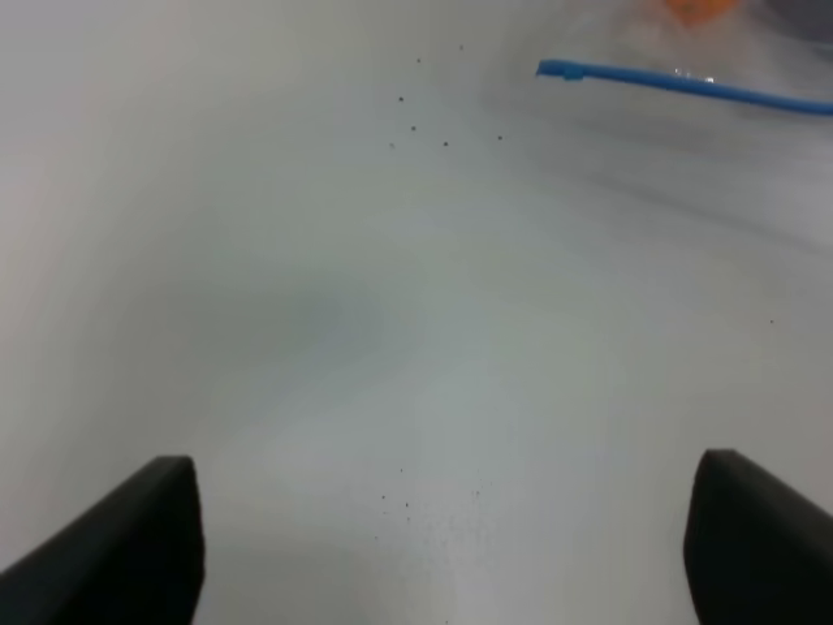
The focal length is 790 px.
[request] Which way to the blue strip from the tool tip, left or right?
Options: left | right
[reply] right
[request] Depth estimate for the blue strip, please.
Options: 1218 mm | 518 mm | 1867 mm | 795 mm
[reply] 518 mm
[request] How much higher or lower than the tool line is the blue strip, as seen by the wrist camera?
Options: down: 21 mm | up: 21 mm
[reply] up: 21 mm
